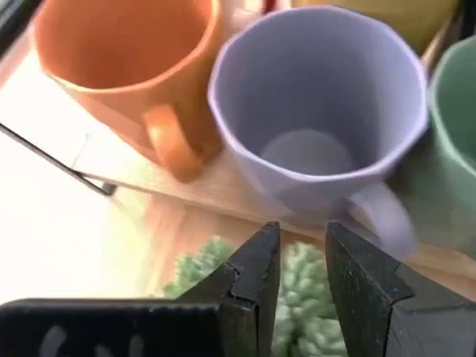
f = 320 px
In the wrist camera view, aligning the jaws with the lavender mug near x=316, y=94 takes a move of 1.2 centimetres right and 3.9 centimetres up.
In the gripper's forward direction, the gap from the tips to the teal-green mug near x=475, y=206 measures 1.5 centimetres.
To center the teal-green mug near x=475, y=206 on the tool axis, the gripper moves 6.6 centimetres right and 0.4 centimetres up.
